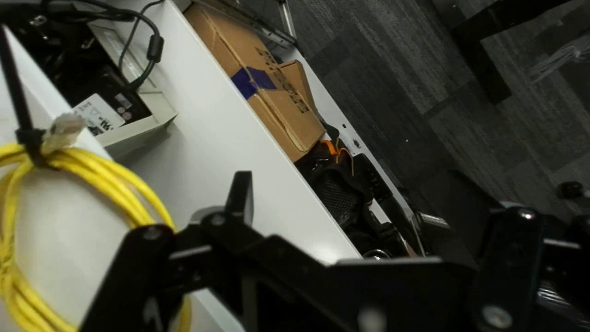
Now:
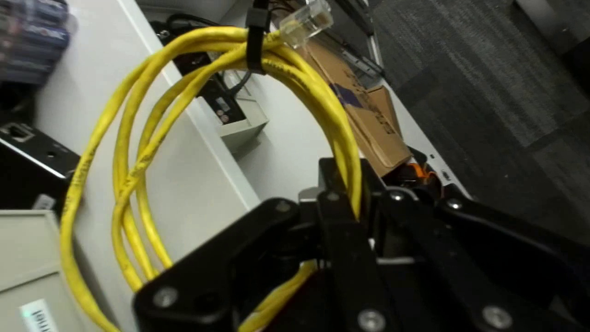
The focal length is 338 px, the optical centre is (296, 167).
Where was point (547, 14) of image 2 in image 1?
out of view
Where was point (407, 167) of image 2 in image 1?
[321, 145]
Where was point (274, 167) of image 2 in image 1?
[188, 159]
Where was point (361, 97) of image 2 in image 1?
[274, 77]
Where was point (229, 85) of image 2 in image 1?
[130, 79]
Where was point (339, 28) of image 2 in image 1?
[247, 4]
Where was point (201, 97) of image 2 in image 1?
[95, 97]
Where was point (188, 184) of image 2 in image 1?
[88, 227]
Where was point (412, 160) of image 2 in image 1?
[325, 136]
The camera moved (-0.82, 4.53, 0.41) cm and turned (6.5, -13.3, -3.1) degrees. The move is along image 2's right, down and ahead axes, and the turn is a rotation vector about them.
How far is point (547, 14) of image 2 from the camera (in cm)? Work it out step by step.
Match in image 1: out of view, so can't triangulate
Estimated depth ≈ 122.6 cm
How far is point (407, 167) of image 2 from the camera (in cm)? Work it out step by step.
Match in image 1: (321, 145)
Lens distortion: small
With the camera's turn undone = (321, 145) rotated by (-6.5, 13.3, 3.1) degrees = (403, 187)
Parallax in y = 187 - 167 = 20 px
Pixels from centre = 187 - 167 = 20 px
Depth = (focal length × move down - pixels from centre × move ahead) / parallax = (338 × 4.53 - 20 × 0.41) / 20 = (1531.14 - 8.2) / 20 = 1522.94 / 20 = 76.1 cm
